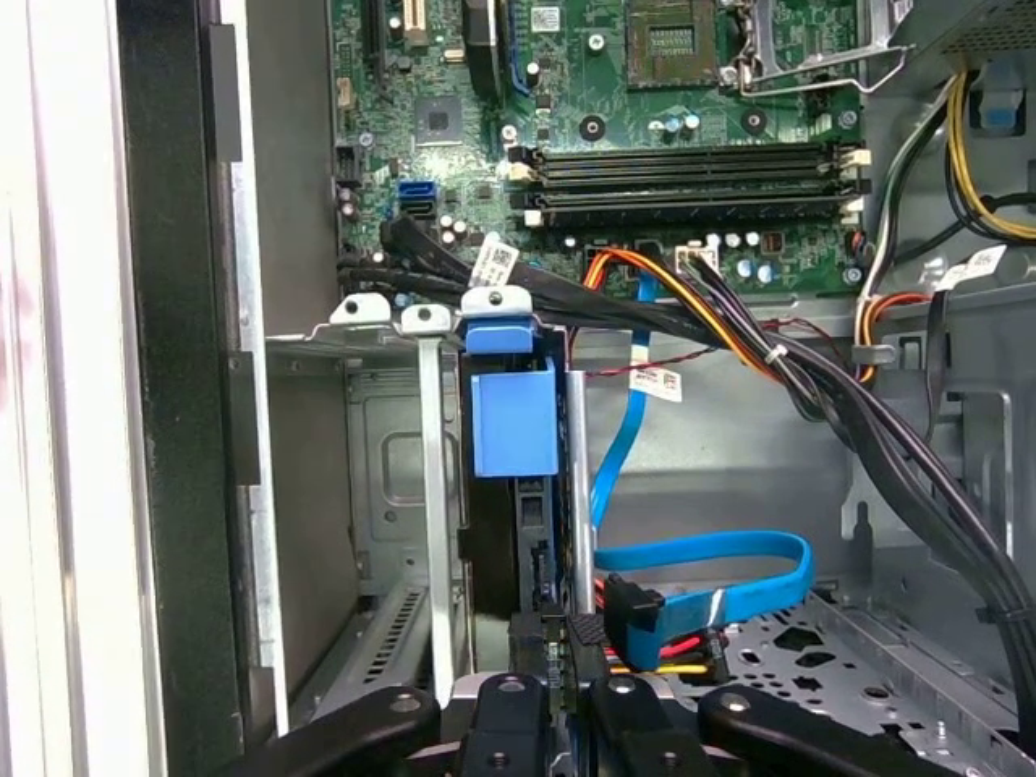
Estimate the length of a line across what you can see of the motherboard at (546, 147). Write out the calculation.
True span: about 23.8 cm
Edge pixels: (337, 147), (860, 147)
Span in the image = 860 - 337 = 523 px
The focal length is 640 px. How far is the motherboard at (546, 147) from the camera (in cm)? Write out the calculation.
Depth = focal length * true span / span in the image = 640 * 23.8 / 523 = 29.1 cm
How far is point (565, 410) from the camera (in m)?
0.176
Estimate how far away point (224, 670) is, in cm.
15.0
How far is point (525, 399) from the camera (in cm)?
16.3
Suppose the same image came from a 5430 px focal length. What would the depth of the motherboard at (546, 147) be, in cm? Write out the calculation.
Depth = focal length * true span / span in the image = 5430 * 23.8 / 523 = 247.1 cm
